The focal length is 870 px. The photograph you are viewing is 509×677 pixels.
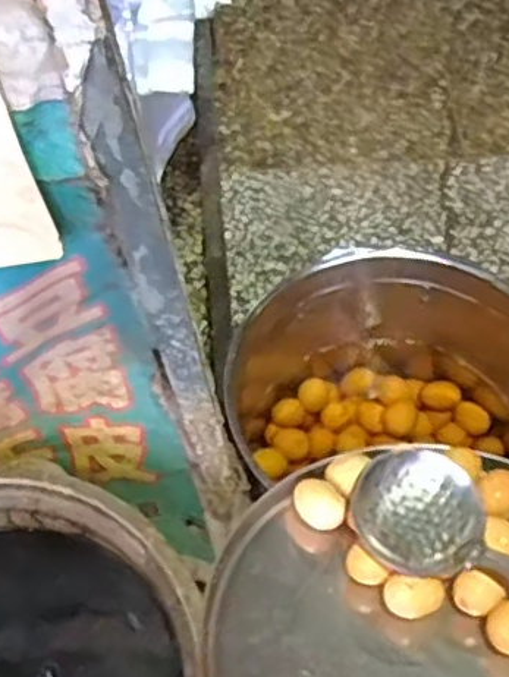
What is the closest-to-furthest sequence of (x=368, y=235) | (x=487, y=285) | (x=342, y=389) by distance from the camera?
(x=487, y=285), (x=342, y=389), (x=368, y=235)

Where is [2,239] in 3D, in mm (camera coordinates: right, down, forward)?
(-167, -65, 566)

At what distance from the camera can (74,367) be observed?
791mm

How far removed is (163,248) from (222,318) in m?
0.708

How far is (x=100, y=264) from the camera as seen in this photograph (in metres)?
0.660

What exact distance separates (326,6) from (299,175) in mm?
489

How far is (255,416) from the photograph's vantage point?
1122mm

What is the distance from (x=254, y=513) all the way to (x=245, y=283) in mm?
666

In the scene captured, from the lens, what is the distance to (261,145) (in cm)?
161.4

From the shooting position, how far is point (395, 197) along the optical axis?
151.9cm

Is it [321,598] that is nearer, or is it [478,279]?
[321,598]

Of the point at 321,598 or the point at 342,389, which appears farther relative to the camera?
the point at 342,389

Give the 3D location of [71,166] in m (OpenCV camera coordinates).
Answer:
(-0.113, -0.106, 0.530)

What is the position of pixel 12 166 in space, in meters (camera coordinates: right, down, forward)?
(-0.145, -0.103, 0.514)

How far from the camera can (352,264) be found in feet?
3.255

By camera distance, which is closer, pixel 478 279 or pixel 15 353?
pixel 15 353

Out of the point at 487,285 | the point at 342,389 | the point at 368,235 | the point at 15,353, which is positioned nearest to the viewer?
the point at 15,353

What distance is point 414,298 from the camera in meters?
1.073

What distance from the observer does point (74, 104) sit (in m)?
0.484

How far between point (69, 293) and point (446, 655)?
431 mm

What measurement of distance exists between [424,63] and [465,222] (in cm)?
42.2

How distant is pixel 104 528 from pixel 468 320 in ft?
1.695

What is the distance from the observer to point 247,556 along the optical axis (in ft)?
2.563
